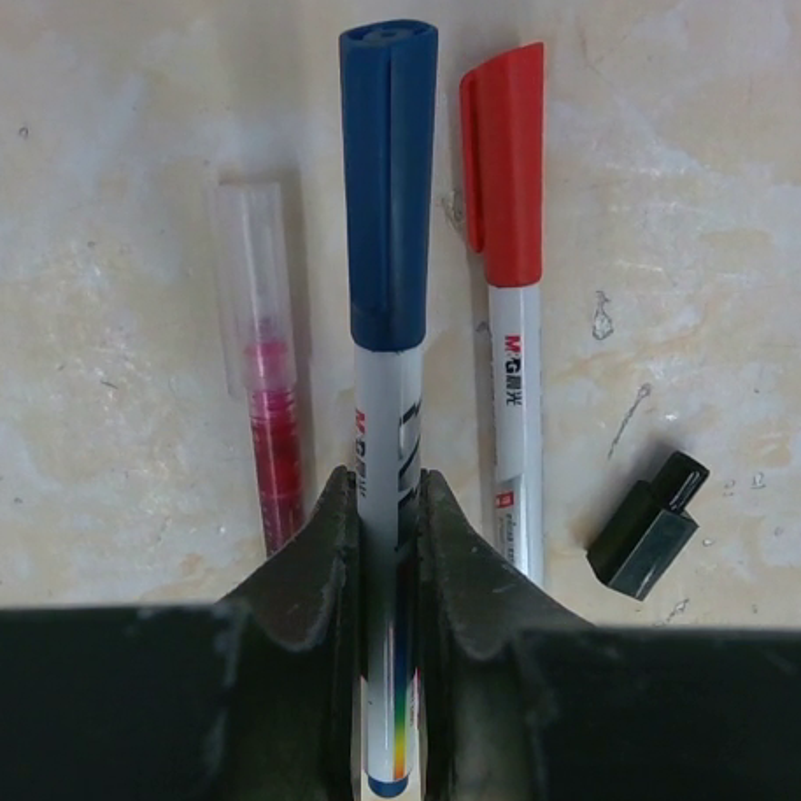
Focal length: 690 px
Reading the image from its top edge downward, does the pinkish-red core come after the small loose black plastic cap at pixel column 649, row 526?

no

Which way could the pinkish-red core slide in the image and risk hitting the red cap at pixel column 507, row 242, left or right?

right

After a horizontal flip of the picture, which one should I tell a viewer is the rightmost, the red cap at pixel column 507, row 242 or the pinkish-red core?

the pinkish-red core

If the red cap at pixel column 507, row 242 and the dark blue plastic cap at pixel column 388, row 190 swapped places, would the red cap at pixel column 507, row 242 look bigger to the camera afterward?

yes

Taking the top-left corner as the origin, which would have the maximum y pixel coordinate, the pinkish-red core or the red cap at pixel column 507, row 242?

the pinkish-red core

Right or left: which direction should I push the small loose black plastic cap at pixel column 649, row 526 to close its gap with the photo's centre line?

left

